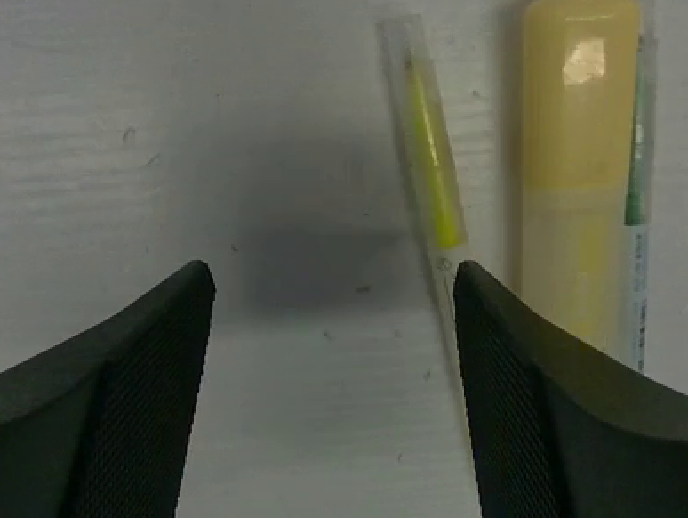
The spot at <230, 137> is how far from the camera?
0.154 m, roughly.
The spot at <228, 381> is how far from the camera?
0.181 m, roughly.
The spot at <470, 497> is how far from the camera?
0.205 m, roughly.
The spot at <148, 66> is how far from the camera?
0.146 m, roughly.
